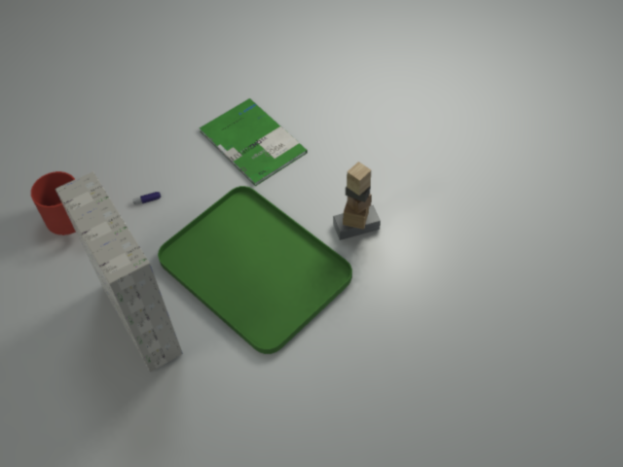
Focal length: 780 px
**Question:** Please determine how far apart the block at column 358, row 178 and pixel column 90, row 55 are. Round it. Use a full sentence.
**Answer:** From the block at column 358, row 178 to pixel column 90, row 55 it is 0.8 m.

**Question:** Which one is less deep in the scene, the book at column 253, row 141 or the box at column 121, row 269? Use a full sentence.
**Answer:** Checking the book at column 253, row 141 against the box at column 121, row 269, the one with less depth is the box.

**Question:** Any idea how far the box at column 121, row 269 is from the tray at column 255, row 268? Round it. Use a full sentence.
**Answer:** As the crow flies, the box at column 121, row 269 to the tray at column 255, row 268 is 0.4 m.

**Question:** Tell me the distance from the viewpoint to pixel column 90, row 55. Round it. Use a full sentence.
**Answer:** The distance from the camera to pixel column 90, row 55 is 1.7 m.

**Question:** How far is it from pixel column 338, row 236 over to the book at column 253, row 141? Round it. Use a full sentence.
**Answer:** A string stretched from pixel column 338, row 236 to the book at column 253, row 141 would measure 0.3 m.

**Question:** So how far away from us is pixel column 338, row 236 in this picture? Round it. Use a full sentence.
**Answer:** From the viewpoint of this photo, pixel column 338, row 236 is 1.4 m away.

